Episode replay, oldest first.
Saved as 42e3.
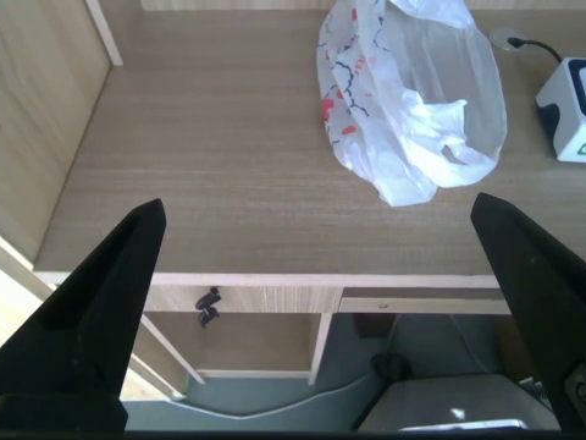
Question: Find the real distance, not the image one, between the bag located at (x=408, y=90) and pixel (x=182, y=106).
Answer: ~0.290 m

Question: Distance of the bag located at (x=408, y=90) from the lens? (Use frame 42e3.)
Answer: ~0.354 m

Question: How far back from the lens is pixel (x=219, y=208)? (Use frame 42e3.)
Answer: ~0.424 m

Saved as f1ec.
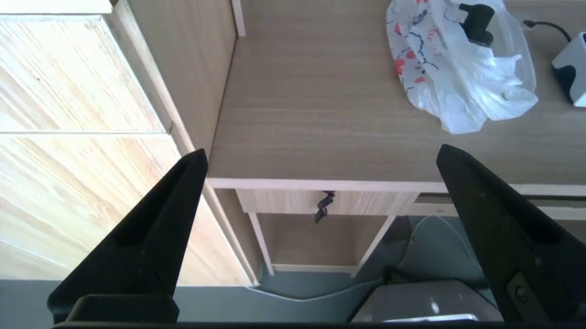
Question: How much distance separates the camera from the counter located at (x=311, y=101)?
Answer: ~0.487 m

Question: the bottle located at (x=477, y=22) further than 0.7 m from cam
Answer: no

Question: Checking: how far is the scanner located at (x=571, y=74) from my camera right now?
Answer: ~0.481 m

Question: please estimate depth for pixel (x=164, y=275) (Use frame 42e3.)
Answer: ~0.381 m

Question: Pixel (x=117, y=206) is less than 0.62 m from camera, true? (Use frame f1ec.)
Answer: yes

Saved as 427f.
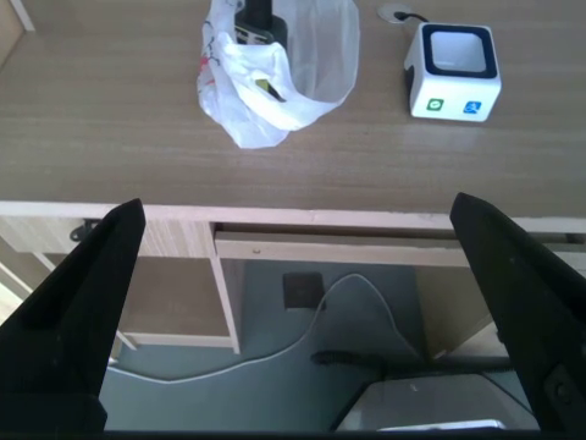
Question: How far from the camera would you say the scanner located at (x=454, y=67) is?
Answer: ~0.500 m

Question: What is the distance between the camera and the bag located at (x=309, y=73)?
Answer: ~0.544 m

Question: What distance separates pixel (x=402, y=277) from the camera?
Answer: ~1.164 m

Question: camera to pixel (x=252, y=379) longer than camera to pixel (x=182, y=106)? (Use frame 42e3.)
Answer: yes

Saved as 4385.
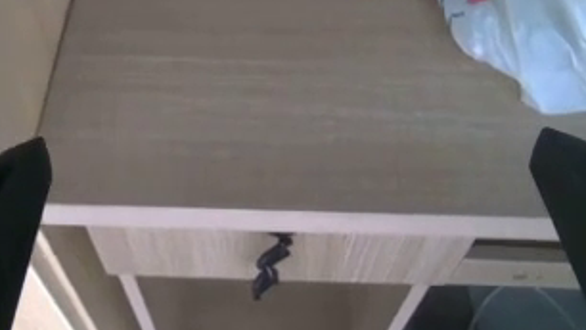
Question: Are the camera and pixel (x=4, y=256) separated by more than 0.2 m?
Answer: no

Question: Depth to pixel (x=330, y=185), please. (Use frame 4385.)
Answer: ~0.417 m

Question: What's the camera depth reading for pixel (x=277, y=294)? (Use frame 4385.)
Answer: ~0.985 m

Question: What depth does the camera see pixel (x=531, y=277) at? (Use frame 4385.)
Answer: ~0.545 m

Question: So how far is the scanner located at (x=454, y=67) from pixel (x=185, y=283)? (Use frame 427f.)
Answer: ~0.771 m

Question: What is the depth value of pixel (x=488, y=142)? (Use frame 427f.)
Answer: ~0.517 m

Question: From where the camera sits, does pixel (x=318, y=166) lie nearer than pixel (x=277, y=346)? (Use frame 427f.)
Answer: yes

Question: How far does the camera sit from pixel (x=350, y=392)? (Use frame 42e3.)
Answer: ~0.983 m

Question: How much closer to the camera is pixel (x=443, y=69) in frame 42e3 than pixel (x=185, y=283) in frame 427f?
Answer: 0.466 m

